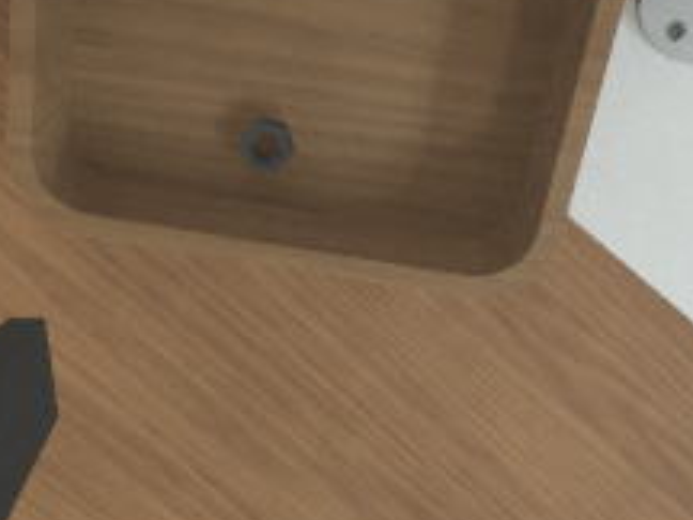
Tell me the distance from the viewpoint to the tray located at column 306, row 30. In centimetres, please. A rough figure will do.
16
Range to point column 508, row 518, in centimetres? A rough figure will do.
21
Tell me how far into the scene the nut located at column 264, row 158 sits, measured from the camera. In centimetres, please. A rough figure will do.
17
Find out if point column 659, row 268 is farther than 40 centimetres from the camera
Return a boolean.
False
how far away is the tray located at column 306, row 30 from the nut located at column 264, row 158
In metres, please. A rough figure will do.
0.03
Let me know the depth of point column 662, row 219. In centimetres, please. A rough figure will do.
18
